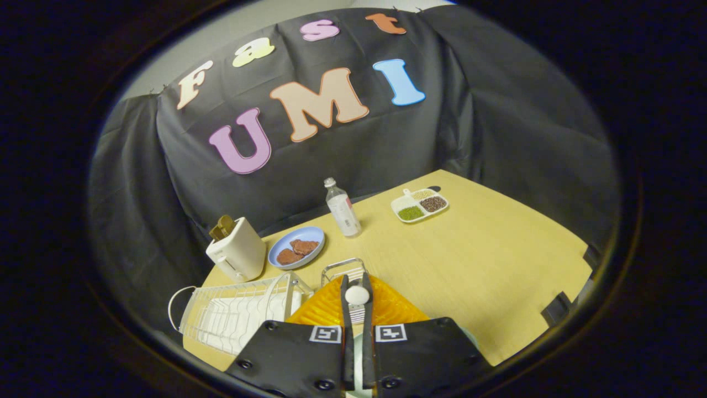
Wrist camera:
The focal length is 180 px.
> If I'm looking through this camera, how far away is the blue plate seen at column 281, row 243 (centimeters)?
58.8
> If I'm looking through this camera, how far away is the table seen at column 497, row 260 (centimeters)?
26.8
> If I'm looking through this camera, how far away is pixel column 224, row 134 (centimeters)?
61.0
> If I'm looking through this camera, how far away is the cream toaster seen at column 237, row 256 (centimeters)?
42.9
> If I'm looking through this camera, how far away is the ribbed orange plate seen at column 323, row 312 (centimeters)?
8.7
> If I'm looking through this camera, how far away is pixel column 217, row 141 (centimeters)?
61.9
